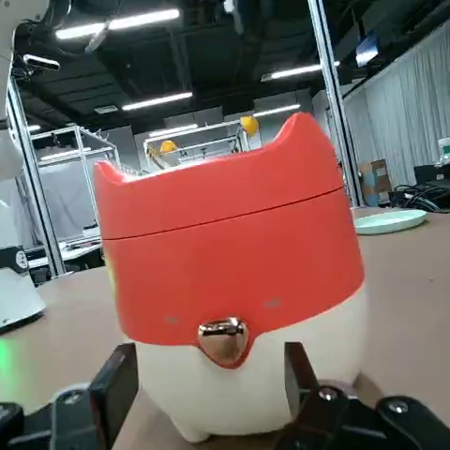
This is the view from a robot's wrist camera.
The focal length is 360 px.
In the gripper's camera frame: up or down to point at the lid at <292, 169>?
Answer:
Up.
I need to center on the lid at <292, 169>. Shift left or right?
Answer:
Right.
